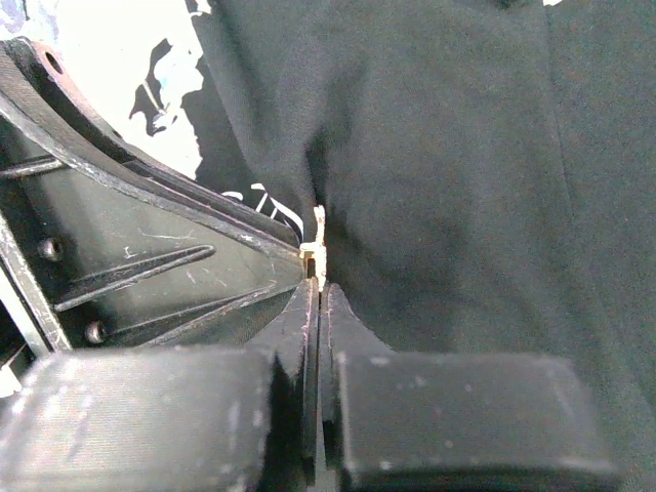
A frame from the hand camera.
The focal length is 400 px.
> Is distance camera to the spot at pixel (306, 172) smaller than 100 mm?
No
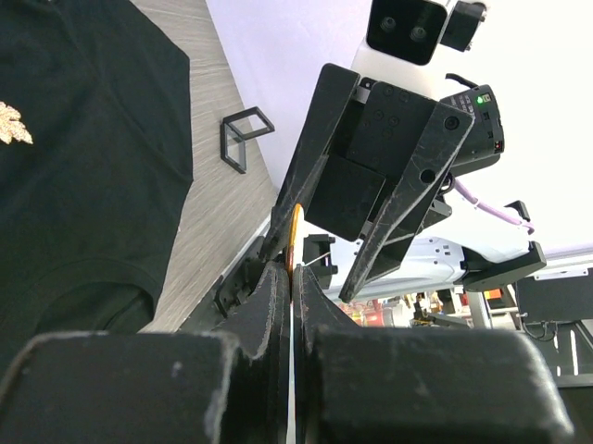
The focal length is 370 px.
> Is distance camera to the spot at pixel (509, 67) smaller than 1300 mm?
Yes
